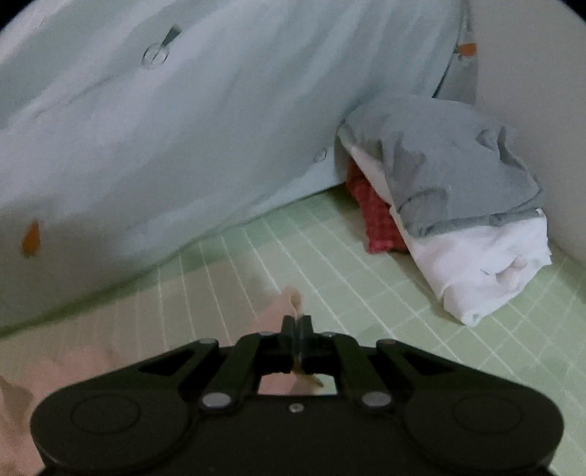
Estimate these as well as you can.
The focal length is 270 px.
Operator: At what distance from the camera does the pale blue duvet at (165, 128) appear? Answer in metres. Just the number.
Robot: 0.243
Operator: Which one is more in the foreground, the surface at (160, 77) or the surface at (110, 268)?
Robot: surface at (160, 77)
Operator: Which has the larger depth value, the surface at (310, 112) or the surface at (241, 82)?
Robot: surface at (310, 112)
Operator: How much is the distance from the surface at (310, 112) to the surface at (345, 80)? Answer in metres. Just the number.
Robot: 0.068
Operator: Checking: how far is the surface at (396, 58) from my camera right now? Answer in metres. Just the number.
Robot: 0.308
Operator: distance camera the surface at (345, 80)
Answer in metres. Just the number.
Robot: 0.309
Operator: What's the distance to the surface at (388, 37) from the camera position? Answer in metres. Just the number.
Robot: 0.282
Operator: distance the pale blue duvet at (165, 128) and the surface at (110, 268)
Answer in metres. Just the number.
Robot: 0.211
